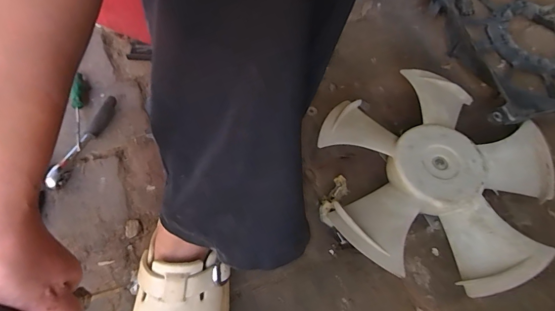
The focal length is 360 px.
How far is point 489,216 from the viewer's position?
1.401ft

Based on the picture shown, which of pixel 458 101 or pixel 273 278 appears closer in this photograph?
pixel 273 278

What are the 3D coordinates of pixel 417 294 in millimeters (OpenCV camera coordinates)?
(170, 169, 442)

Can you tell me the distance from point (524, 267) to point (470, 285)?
6.0 cm

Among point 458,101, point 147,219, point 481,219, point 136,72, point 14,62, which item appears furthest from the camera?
point 136,72

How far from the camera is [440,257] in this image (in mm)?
457

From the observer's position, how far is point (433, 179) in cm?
44.9

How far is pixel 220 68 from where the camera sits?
0.16 m

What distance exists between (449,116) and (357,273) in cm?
25.9

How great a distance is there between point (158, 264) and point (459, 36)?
55.5 cm

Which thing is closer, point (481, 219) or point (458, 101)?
point (481, 219)

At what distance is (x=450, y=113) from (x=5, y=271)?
53.1 cm

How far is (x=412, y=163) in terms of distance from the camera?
462mm

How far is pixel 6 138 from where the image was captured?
23.3cm

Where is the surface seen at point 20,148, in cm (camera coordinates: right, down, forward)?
(-16.5, -0.4, 23.4)

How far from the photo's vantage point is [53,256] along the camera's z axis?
0.25 metres

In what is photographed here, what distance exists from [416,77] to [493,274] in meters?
0.28

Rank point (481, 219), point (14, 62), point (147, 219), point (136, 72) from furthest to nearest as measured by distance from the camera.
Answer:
point (136, 72)
point (147, 219)
point (481, 219)
point (14, 62)

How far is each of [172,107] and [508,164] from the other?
0.44 m

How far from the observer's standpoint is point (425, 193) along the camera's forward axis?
0.44m

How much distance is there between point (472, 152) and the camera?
1.519 ft

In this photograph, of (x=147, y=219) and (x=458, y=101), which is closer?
(x=147, y=219)

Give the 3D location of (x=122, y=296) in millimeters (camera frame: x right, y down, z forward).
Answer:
(-185, 169, 441)
